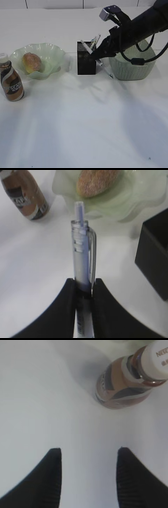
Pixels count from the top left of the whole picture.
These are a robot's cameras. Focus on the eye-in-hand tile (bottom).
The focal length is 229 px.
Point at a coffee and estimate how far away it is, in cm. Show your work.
Position in the image: (132, 381)
Edges: (131, 354), (149, 393)
Apparent size = √((149 − 131)² + (393 − 354)²) = 43 px
True size ≈ 4.5 cm
Distance from the camera = focal length × true size / apparent size = 229 × 4.5 / 43 = 24.0 cm
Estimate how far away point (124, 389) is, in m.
0.244
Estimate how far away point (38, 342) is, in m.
0.337
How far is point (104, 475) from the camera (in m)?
0.330
